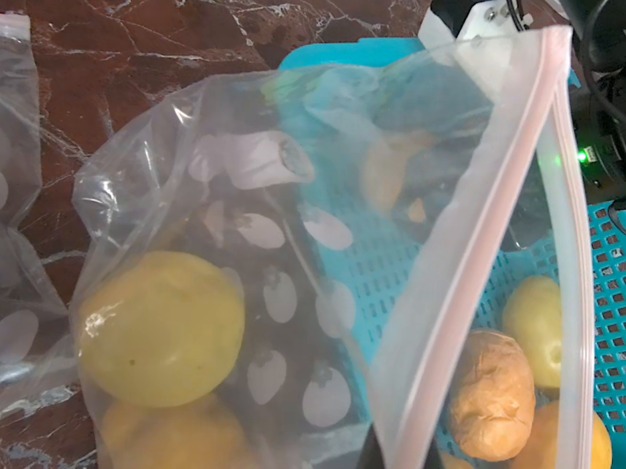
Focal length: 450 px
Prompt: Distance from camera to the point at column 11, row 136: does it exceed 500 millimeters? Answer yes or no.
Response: no

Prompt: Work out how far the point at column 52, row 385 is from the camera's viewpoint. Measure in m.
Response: roughly 0.276 meters

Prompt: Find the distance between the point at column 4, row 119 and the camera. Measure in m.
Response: roughly 0.294 meters

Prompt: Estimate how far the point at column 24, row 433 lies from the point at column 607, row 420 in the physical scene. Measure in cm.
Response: roughly 39.8 centimeters

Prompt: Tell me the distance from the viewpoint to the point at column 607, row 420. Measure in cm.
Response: roughly 34.8 centimeters

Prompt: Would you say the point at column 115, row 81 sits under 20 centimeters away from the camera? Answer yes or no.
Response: no

